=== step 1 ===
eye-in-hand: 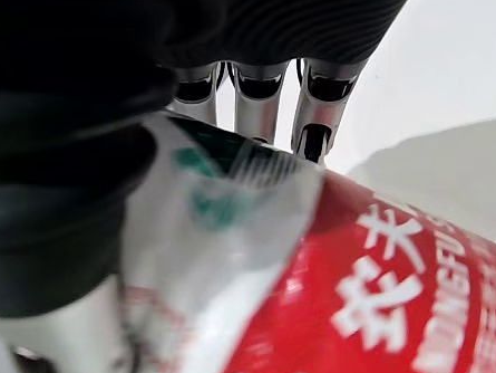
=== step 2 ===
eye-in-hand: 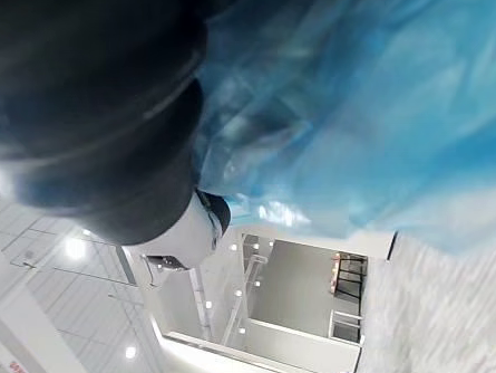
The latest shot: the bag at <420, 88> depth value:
8 cm
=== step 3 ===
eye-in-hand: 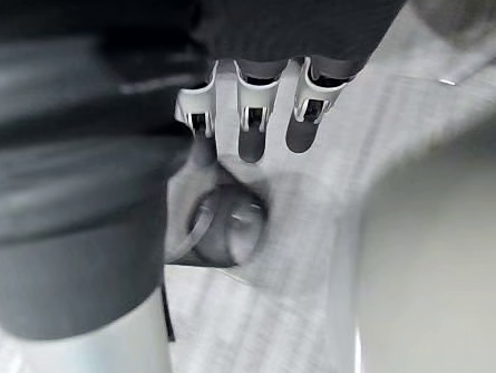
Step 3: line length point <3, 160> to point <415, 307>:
14 cm
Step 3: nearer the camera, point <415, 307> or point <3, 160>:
Point <3, 160>
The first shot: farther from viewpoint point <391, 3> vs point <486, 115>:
Point <486, 115>
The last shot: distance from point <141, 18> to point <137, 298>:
5 cm
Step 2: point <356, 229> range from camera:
9 cm
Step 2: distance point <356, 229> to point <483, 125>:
4 cm
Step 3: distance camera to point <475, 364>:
12 cm
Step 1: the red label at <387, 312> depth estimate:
8 cm
